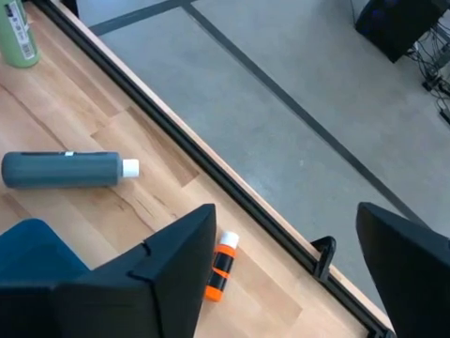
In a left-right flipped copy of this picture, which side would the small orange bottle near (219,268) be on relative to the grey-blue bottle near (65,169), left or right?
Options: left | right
left
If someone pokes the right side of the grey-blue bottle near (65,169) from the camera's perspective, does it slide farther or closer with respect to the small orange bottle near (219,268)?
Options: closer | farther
farther
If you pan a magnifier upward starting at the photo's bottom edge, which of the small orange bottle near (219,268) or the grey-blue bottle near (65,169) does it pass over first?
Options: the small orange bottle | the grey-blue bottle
the small orange bottle
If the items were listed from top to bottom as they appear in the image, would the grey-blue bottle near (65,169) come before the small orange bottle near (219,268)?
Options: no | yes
yes
